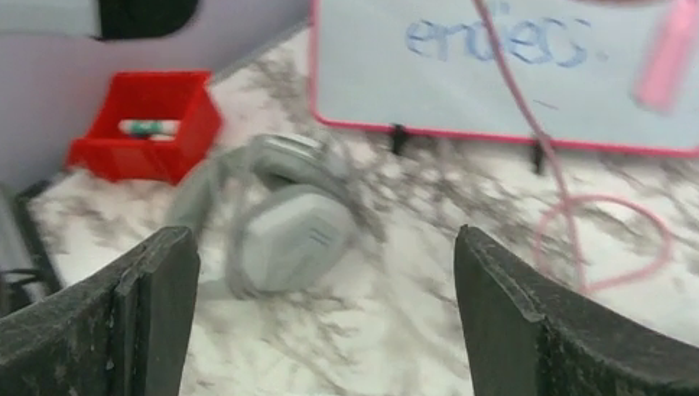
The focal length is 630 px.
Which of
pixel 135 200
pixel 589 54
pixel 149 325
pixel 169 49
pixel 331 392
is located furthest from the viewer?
pixel 169 49

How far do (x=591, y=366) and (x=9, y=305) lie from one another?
0.607m

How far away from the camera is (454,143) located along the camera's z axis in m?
0.695

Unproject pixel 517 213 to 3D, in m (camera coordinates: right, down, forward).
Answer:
(0.167, 0.014, 0.626)

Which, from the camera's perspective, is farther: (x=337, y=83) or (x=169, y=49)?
(x=169, y=49)

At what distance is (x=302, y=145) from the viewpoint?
0.610 m

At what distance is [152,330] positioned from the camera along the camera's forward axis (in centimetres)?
11.5

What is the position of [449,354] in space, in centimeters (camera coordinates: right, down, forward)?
(8.8, 13.6, 55.7)

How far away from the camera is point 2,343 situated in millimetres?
81

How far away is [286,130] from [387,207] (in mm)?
179

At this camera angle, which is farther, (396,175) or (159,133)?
(159,133)

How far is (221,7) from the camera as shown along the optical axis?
2.775 feet

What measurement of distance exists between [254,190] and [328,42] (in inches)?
7.37

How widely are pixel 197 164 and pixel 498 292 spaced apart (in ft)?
2.201

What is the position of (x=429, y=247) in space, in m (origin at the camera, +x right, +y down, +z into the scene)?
(0.079, 0.049, 0.625)

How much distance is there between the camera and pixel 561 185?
0.634 metres

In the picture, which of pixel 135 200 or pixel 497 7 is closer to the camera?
pixel 497 7

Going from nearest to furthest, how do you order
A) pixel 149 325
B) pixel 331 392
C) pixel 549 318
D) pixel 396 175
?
pixel 549 318 < pixel 149 325 < pixel 331 392 < pixel 396 175

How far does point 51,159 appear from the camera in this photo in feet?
2.752

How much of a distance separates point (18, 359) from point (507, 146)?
643 mm

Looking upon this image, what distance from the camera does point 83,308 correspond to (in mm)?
94

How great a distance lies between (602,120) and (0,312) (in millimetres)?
585

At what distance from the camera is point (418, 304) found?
1.941 ft
